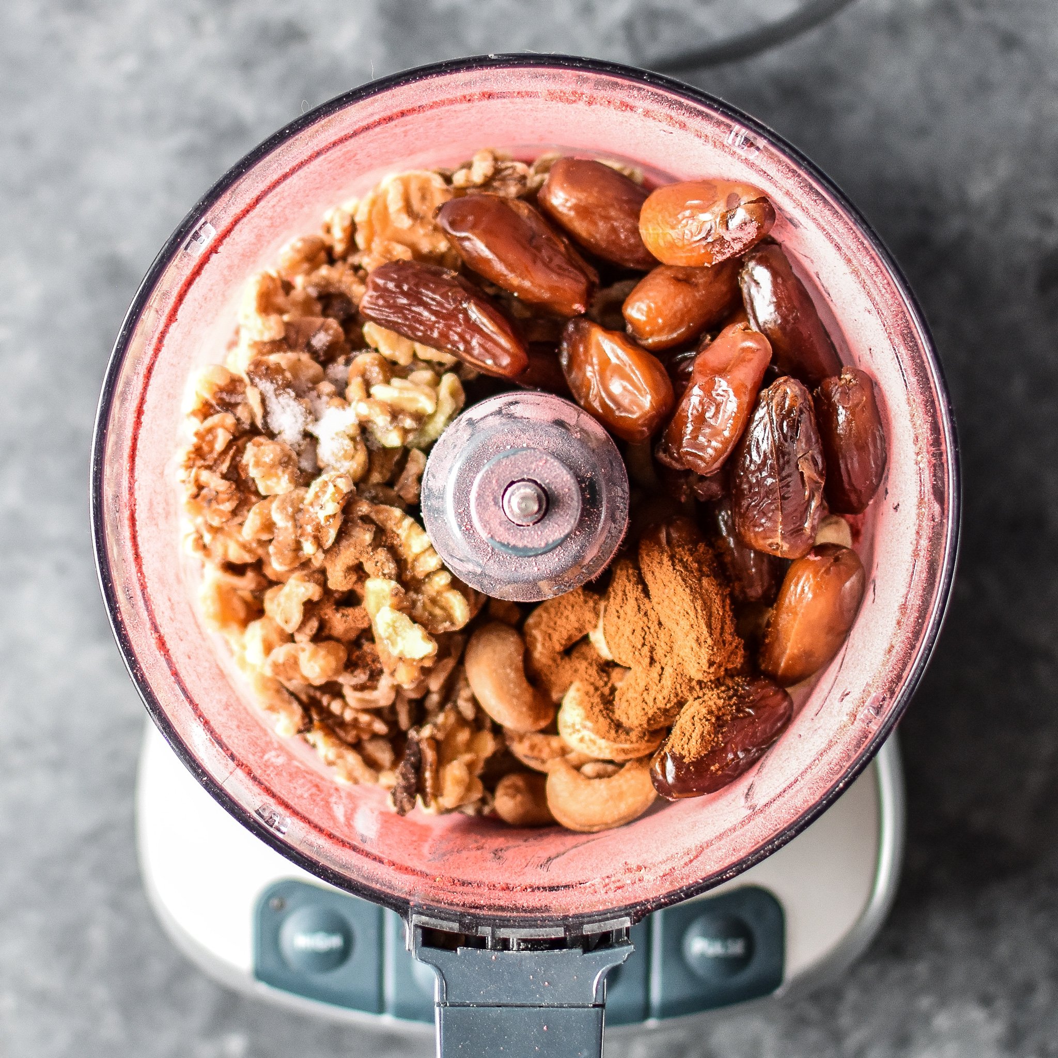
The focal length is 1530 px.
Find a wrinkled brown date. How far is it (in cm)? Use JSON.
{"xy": [780, 473], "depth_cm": 30.4}
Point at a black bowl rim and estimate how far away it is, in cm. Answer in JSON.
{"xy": [109, 581], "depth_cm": 30.9}
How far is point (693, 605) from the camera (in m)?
0.308
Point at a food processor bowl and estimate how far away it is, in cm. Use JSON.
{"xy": [460, 843], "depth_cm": 32.9}
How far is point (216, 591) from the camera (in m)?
0.323
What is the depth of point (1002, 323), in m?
0.420
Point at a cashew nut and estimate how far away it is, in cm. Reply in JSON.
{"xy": [559, 637], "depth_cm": 32.3}
